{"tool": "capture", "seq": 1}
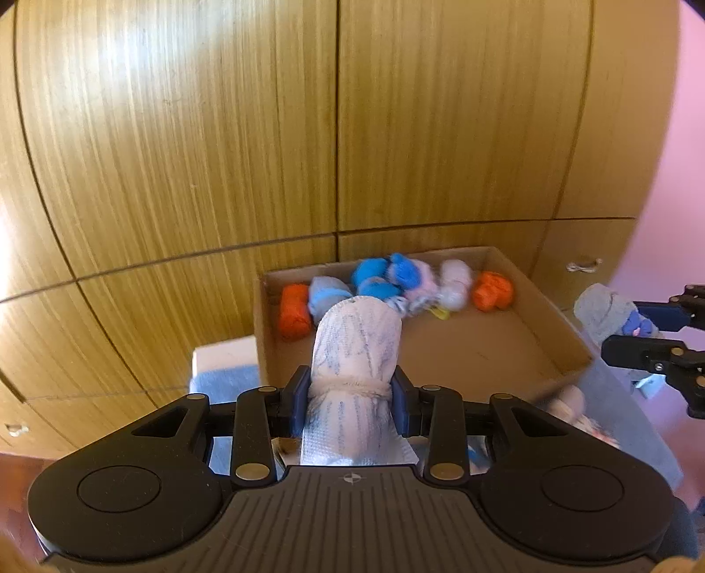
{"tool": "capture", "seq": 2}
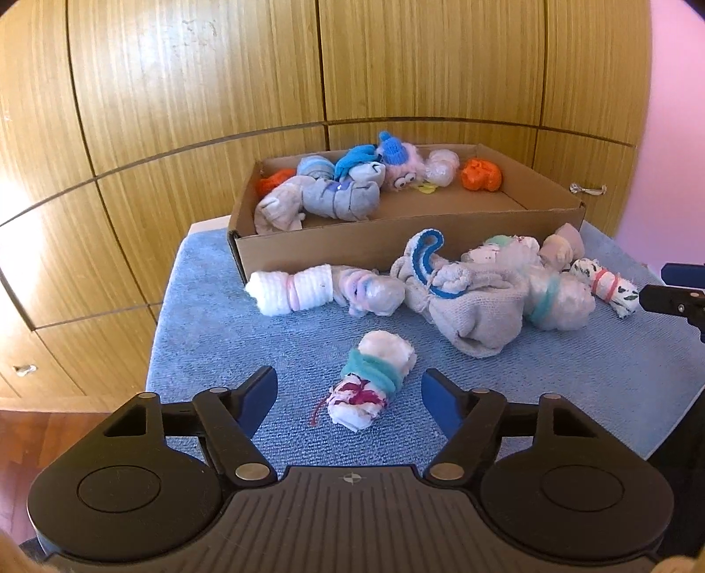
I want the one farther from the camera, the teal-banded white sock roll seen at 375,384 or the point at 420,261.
point at 420,261

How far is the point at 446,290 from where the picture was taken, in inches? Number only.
7.2

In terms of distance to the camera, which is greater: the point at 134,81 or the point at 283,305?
point at 134,81

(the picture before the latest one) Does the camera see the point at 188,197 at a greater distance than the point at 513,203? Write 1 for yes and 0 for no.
0

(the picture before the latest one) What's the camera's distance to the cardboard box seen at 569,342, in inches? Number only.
11.8

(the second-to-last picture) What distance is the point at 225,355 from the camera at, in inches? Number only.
13.5

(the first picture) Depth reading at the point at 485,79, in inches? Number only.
10.9

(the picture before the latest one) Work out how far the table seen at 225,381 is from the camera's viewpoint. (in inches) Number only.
12.4

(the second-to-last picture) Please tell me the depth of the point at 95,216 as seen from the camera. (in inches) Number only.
10.9

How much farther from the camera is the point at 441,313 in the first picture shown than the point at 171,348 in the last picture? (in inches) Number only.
6.8

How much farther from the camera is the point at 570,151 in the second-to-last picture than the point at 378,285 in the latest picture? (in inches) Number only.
6.0

